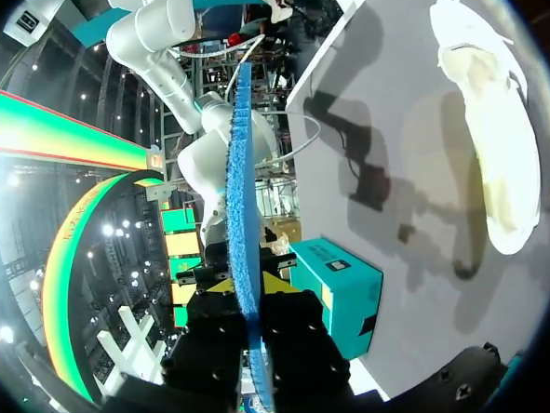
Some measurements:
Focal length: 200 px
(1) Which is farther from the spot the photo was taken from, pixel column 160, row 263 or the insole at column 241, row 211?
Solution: Pixel column 160, row 263.
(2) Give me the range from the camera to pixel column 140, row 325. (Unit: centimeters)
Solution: 378.6 cm.
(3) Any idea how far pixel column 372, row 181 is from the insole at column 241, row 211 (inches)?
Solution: 16.7 in.
